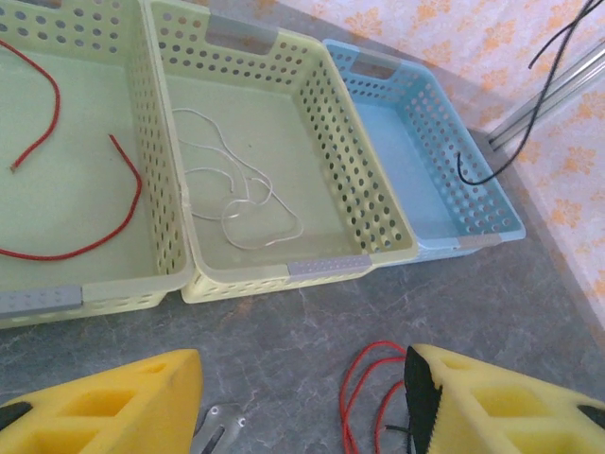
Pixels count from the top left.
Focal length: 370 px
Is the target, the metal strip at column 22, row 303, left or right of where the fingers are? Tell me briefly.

Left, as far as I can tell.

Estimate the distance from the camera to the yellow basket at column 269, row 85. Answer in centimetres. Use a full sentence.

The camera is 47.7 centimetres from the yellow basket at column 269, row 85.

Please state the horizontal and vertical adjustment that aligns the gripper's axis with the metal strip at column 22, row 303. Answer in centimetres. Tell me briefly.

Move 14.1 centimetres left and 4.3 centimetres down.

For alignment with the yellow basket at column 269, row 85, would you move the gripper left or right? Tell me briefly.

From what I can see, left.

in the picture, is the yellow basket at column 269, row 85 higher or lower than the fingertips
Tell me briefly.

The yellow basket at column 269, row 85 is higher in the picture.

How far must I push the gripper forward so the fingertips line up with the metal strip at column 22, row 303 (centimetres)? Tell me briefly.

7.9 centimetres ahead.

